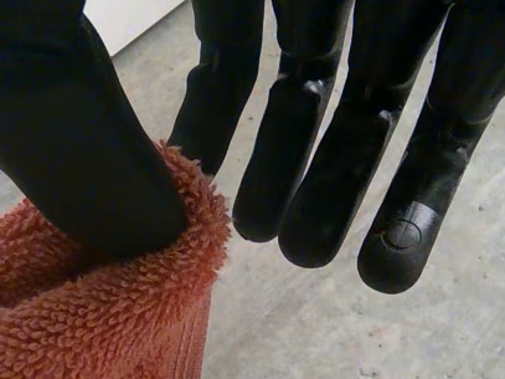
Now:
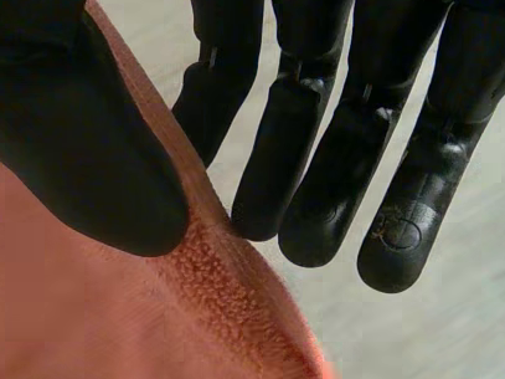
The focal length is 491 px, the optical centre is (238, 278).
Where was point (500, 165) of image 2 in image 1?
out of view
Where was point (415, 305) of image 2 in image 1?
out of view
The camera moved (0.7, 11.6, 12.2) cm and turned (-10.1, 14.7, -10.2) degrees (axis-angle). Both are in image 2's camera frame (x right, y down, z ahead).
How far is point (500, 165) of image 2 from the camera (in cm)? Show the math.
Match in image 1: out of view, so can't triangulate
Depth by eye ≈ 70.9 cm
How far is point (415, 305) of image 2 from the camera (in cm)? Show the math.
Match in image 1: out of view, so can't triangulate
Depth by eye ≈ 65.8 cm
